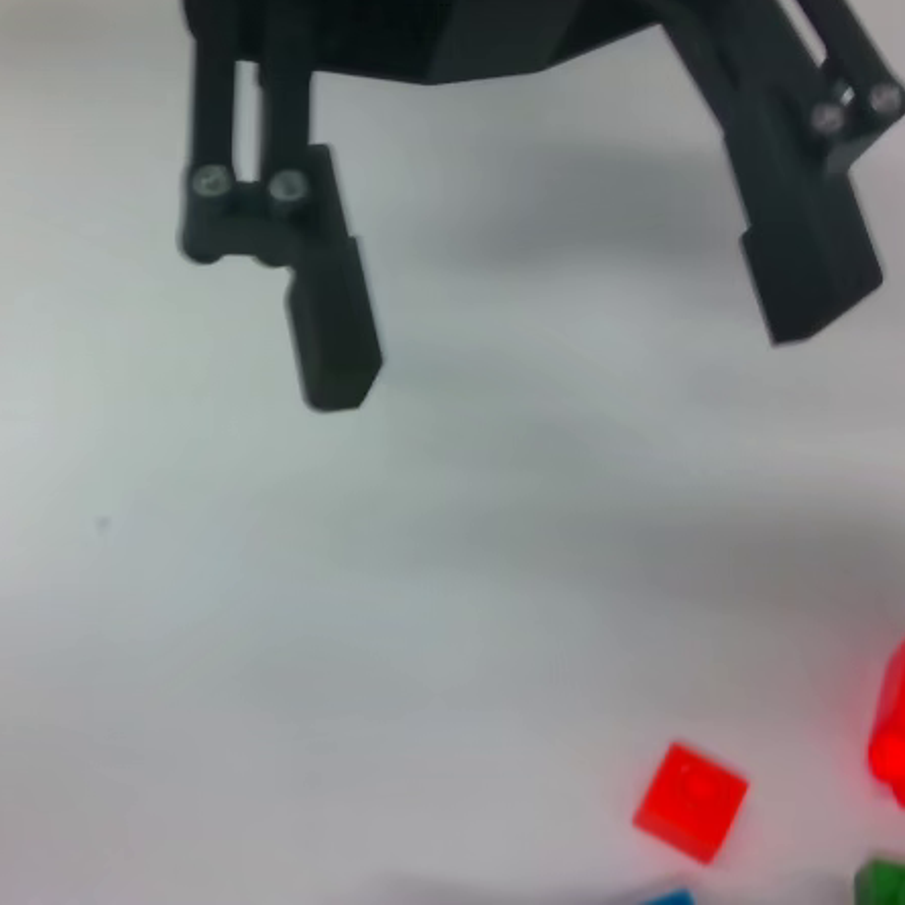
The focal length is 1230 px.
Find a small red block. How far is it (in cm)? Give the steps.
Position in the image: (692, 802)
Opposite edges: (671, 844), (712, 762)
Apparent span = sqrt((712 - 671)^2 + (844 - 762)^2) = 92 px
Actual span ≈ 1.7 cm
Depth = focal length * actual span / apparent span = 1230 * 1.7 / 92 = 22.7 cm
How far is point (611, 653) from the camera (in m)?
0.258
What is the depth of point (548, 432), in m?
0.294
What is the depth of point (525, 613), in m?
0.264
